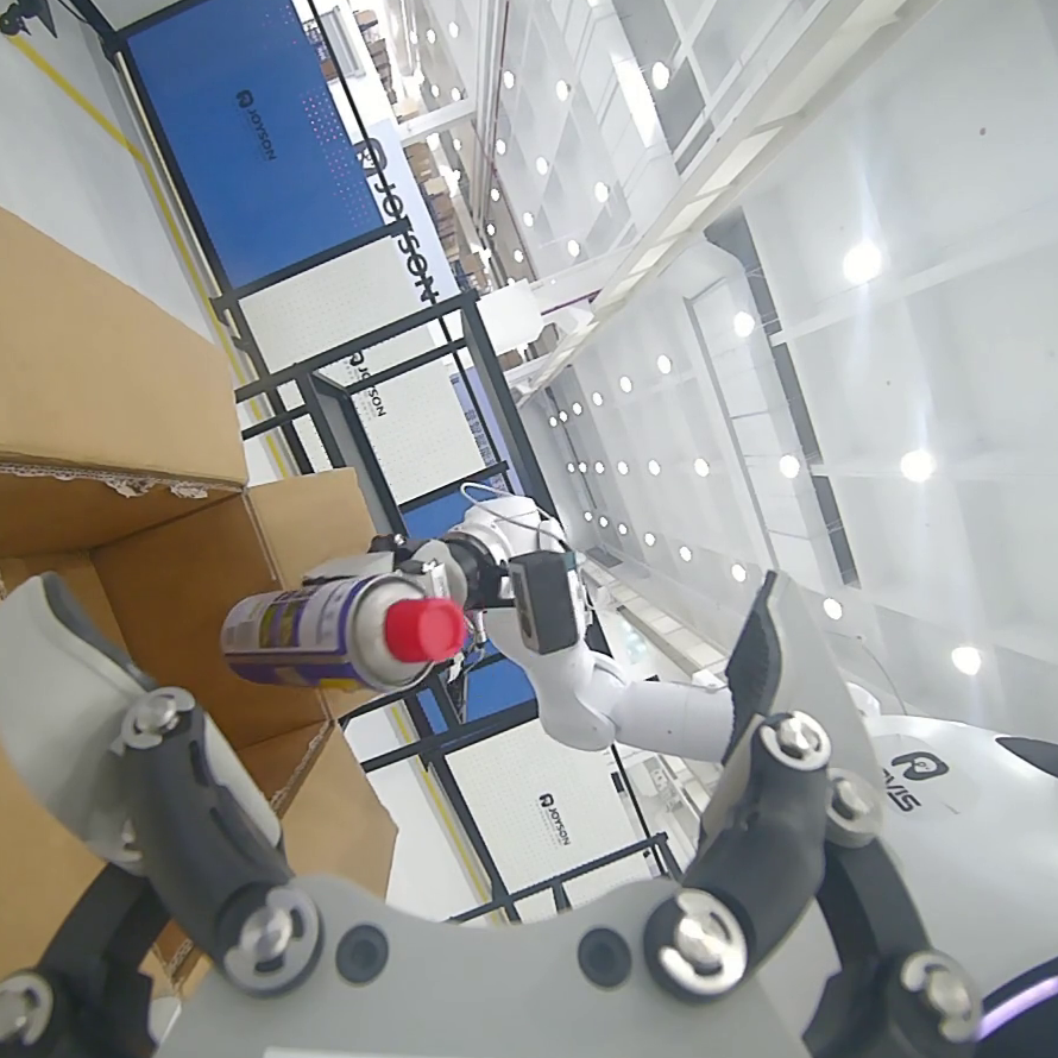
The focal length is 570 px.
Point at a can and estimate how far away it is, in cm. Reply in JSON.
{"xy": [344, 633], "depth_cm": 28.8}
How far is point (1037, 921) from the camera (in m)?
0.292
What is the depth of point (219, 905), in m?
0.066
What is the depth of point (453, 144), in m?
6.077
